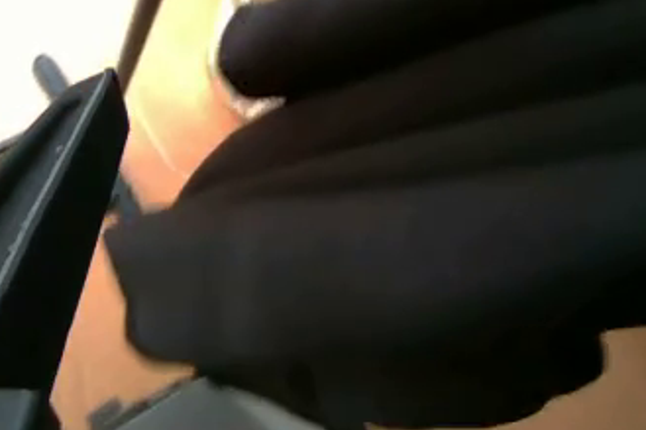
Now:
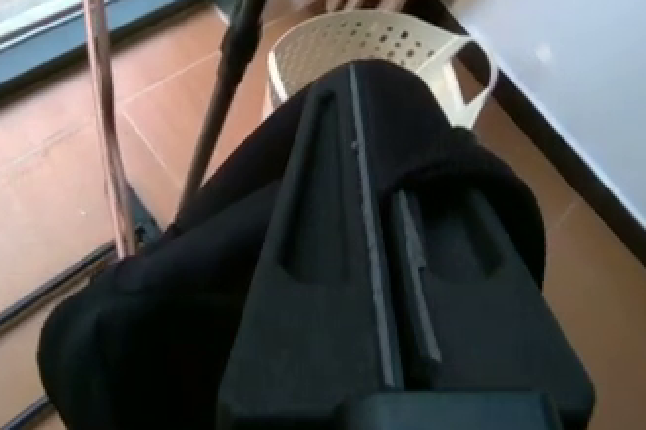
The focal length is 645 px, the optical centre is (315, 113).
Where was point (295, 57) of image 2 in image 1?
out of view
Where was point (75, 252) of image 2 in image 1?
out of view
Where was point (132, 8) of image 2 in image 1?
out of view
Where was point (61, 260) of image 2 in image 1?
out of view
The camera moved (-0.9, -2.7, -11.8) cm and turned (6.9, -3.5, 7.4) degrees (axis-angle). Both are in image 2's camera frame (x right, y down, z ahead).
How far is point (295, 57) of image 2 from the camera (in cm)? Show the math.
Match in image 1: out of view, so can't triangulate
Depth ~ 123.8 cm
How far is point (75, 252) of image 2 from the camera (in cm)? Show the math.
Match in image 1: out of view, so can't triangulate
Depth ~ 120.1 cm
